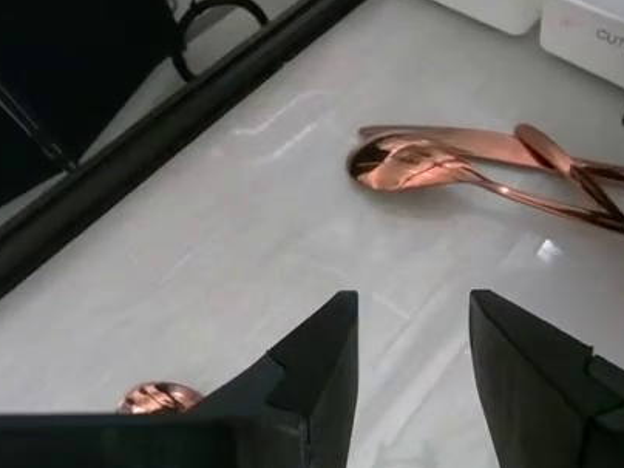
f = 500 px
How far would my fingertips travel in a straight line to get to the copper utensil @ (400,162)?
6.7 inches
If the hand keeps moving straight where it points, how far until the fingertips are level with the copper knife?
7.2 inches
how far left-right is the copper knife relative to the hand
2.0 inches to the right
